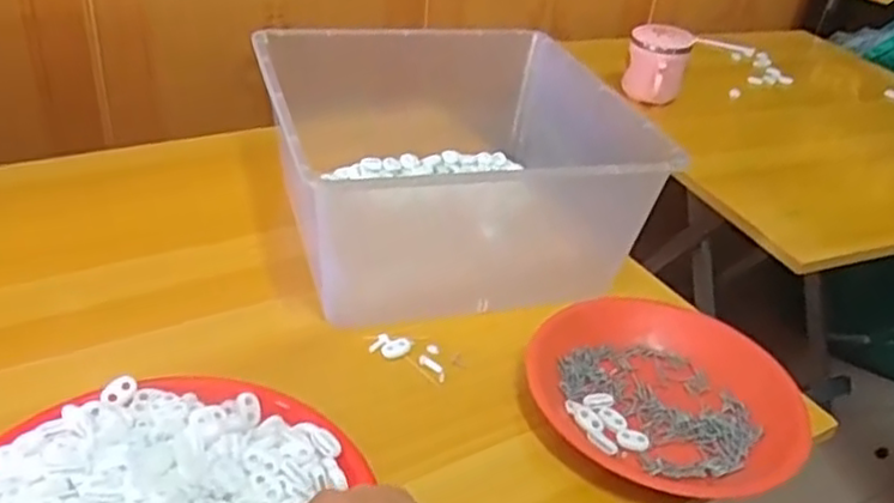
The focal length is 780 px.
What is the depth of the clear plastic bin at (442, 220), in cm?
69.5
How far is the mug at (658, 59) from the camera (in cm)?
102.5
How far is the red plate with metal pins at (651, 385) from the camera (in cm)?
58.1
